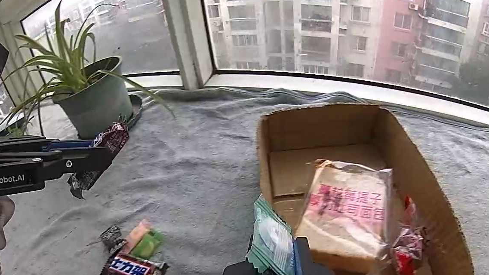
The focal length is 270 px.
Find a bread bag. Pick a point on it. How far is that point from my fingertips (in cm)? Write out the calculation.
Where the fingertips would meet: pixel (277, 250), depth ≈ 12.9 cm
Bread bag: pixel (349, 213), depth ≈ 24.2 cm
Forward = object depth - fingertip depth = 24.2 - 12.9 = 11.3 cm
Right of the fingertips ≈ 6.9 cm
Down from the fingertips ≈ -0.2 cm
Distance = sqrt(forward^2 + right^2 + down^2) = sqrt(11.3^2 + 6.9^2 + (-0.2)^2) = 13.2 cm
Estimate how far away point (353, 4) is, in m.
0.348
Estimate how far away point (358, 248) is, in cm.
21.8
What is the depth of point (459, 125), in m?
0.388
